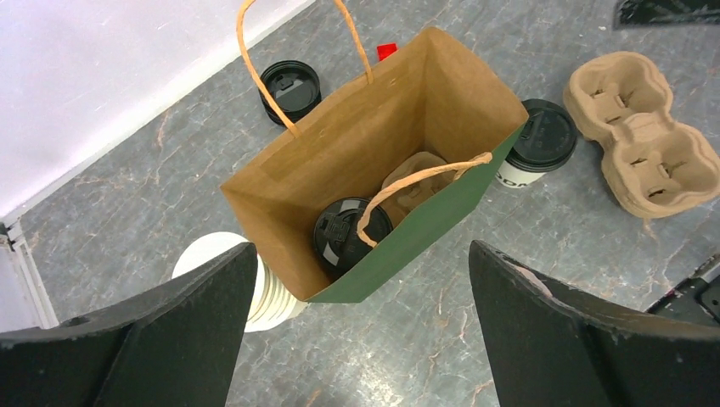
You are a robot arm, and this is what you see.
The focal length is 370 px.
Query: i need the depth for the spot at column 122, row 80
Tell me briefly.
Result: Roughly 59.2 cm.
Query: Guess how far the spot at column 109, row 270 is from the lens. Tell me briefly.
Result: I'd estimate 57.9 cm.
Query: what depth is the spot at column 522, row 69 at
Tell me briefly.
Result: It's 56.5 cm away.
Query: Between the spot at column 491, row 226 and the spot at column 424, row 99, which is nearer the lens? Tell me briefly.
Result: The spot at column 424, row 99, I think.
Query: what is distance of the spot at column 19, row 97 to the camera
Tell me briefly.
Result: That's 52.6 cm.
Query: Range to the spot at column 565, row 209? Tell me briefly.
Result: It's 49.8 cm away.
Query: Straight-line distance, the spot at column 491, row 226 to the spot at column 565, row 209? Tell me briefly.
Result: I'd say 10.3 cm.
